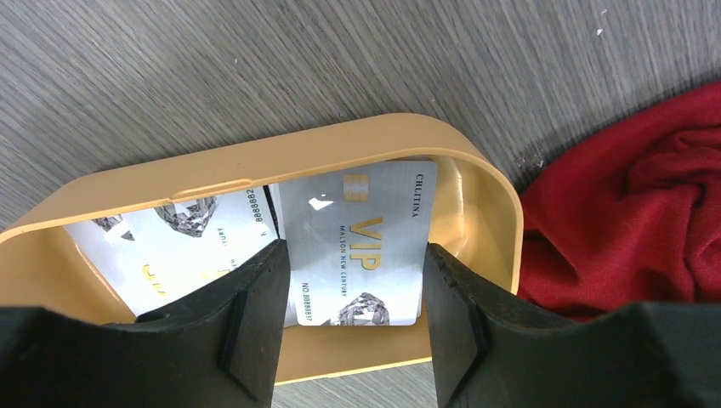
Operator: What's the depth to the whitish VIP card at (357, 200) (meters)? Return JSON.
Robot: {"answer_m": 0.138}
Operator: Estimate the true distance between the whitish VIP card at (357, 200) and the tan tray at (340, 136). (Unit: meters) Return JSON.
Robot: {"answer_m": 0.025}
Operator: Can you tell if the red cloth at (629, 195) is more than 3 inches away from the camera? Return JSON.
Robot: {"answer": true}
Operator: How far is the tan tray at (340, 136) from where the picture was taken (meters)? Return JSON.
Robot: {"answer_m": 0.126}
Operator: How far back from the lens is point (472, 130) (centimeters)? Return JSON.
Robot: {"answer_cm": 15.0}
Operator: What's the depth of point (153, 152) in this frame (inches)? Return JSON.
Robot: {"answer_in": 5.7}
